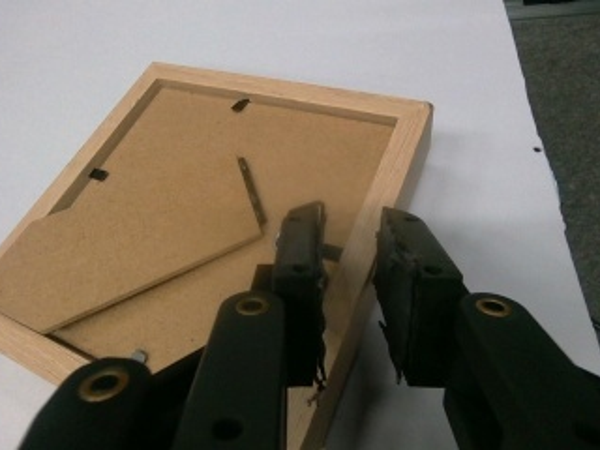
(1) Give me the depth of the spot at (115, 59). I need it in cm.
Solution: 23.7 cm, roughly.
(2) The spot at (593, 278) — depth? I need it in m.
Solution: Depth: 0.811 m.
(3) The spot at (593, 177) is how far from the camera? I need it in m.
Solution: It's 0.917 m away.
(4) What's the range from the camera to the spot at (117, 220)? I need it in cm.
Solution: It's about 13.8 cm away.
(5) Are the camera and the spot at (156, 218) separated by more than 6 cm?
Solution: Yep.
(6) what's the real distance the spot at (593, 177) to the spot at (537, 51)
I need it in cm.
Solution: Roughly 44.5 cm.
